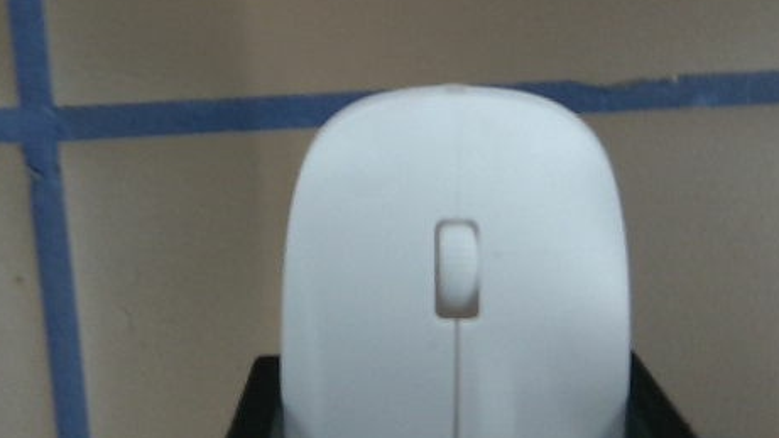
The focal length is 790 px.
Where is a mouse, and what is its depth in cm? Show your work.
Location: (455, 313)
Endpoints: (283, 300), (627, 300)
Size in the image = 627 - 283 = 344 px
Physical size ≈ 5.7 cm
Distance from the camera = focal length * physical size / size in the image = 790 * 5.7 / 344 = 13.1 cm
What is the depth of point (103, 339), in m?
0.24
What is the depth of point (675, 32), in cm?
23.2
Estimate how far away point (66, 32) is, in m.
0.22
